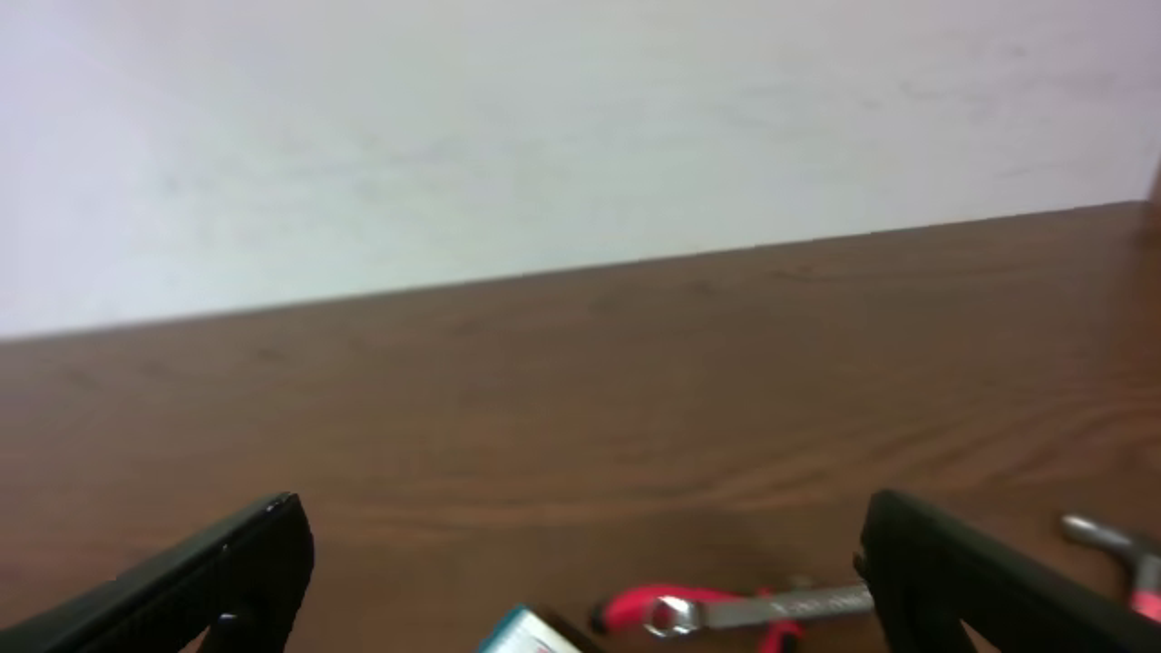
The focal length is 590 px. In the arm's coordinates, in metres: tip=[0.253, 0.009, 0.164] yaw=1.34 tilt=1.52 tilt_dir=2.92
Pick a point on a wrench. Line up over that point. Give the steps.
Wrench: pixel (771, 601)
Going straight down, the gripper lands: below the image
Offset right in the image ≈ 0.060 m
Offset up in the image ≈ 0.102 m
Image right, in the arm's axes = (cos(yaw), sin(yaw)) = (cos(1.34), sin(1.34)) = (0.229, 0.973)
Image up, in the arm's axes = (-sin(yaw), cos(yaw)) = (-0.973, 0.229)
Move = offset right × image right + offset up × image up = 0.060 × (0.229, 0.973) + 0.102 × (-0.973, 0.229) = (-0.086, 0.082) m
Goal = tip + move = (0.253, 0.009) + (-0.086, 0.082) = (0.167, 0.091) m
Distance to move = √((-0.086)² + 0.082²) = 0.119 m
Lined up before moving (within 0.02 m)? 0.119 ≥ 0.02, so no
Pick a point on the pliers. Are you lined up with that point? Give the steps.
Pliers: pixel (634, 608)
Going straight down, the gripper lands: below the image
Offset right in the image ≈ 0.000 m
Offset up in the image ≈ 0.108 m
Image right, in the arm's axes = (cos(yaw), sin(yaw)) = (cos(1.34), sin(1.34)) = (0.229, 0.973)
Image up, in the arm's axes = (-sin(yaw), cos(yaw)) = (-0.973, 0.229)
Move = offset right × image right + offset up × image up = 0.000 × (0.229, 0.973) + 0.108 × (-0.973, 0.229) = (-0.105, 0.025) m
Goal = tip + move = (0.253, 0.009) + (-0.105, 0.025) = (0.148, 0.034) m
Distance to move = √((-0.105)² + 0.025²) = 0.108 m
Lined up (within 0.02 m)? 0.108 ≥ 0.02, so no
